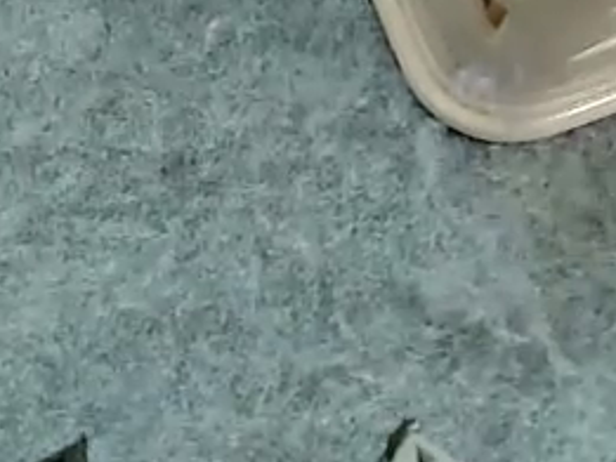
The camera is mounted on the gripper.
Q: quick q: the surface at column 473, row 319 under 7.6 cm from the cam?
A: No
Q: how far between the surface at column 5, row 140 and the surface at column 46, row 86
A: Approximately 1.2 cm
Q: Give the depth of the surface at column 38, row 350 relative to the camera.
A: Approximately 17.1 cm
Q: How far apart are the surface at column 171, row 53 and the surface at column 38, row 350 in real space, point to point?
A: Approximately 5.6 cm
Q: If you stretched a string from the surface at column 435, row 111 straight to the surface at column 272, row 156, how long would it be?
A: Approximately 2.7 cm
